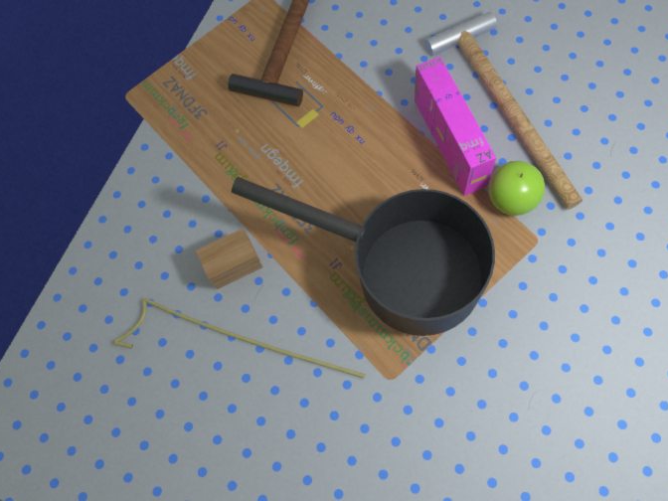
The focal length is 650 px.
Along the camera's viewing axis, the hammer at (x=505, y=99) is 92.5 centimetres out.
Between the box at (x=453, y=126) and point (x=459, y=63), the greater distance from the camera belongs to point (x=459, y=63).
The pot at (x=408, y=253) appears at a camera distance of 88.0 centimetres.
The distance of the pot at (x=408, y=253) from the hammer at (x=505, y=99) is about 27.0 centimetres.
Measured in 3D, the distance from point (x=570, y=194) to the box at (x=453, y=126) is 18.5 centimetres.
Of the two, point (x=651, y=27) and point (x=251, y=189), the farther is point (x=651, y=27).
